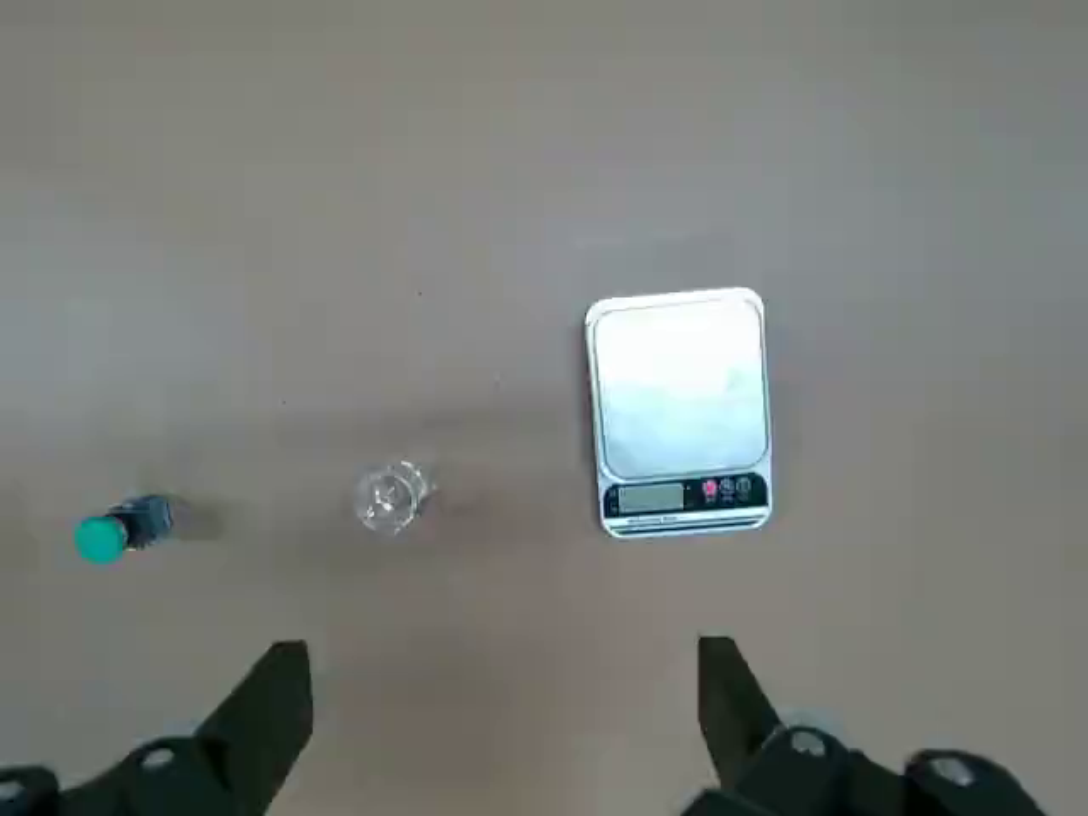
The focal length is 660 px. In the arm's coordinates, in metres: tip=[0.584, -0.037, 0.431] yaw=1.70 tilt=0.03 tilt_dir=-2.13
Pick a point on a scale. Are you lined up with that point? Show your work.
Scale: at (677, 361)
Going straight down, the gripper lands at: (549, 427)
Gap right in the image ≈ 0.104 m
Gap up in the image ≈ 0.058 m
Image right, in the arm's axes = (cos(yaw), sin(yaw)) = (cos(1.70), sin(1.70)) = (-0.129, 0.992)
Image up, in the arm's axes = (-sin(yaw), cos(yaw)) = (-0.992, -0.129)
Move = gap right × image right + gap up × image up = 0.104 × (-0.129, 0.992) + 0.058 × (-0.992, -0.129) = (-0.071, 0.096) m
Goal = tip + move = (0.584, -0.037) + (-0.071, 0.096) = (0.513, 0.059) m
Length of the move = √((-0.071)² + 0.096²) = 0.119 m
Lined up (within 0.02 m)? 0.119 ≥ 0.02, so no
